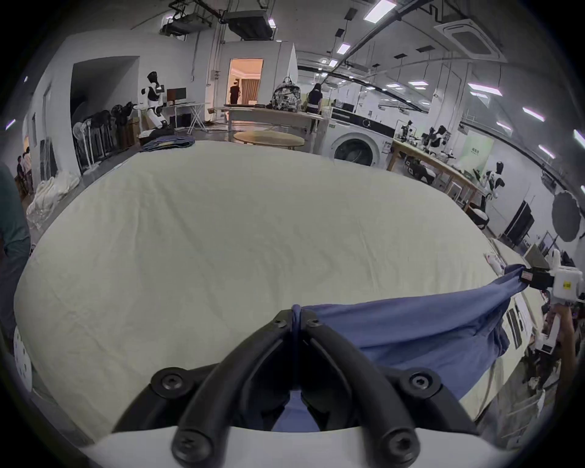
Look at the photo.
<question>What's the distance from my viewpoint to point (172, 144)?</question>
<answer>61 cm</answer>
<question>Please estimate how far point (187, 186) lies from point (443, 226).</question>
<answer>92 cm</answer>
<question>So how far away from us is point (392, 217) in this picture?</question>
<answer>49 cm</answer>
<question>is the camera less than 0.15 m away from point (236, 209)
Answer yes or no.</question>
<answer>no</answer>
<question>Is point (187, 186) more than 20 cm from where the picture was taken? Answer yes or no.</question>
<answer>yes</answer>
